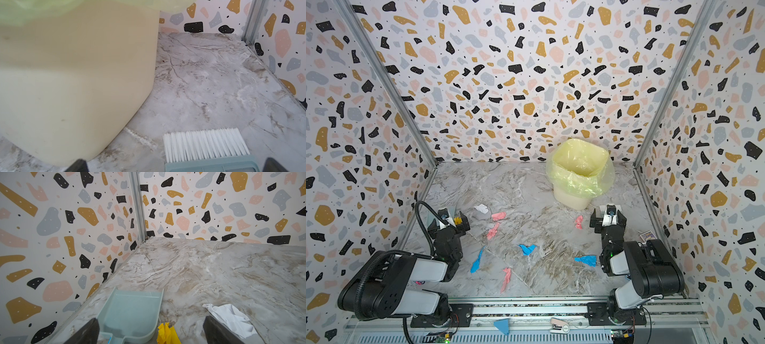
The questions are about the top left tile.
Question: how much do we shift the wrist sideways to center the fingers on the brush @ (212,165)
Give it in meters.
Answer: right: 0.045 meters

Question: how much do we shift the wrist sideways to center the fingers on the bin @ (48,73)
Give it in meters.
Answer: left: 0.081 meters

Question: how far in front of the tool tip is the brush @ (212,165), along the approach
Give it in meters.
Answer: 0.076 meters

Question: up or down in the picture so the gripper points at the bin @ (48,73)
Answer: up

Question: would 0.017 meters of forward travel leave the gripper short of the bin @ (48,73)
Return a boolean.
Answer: true

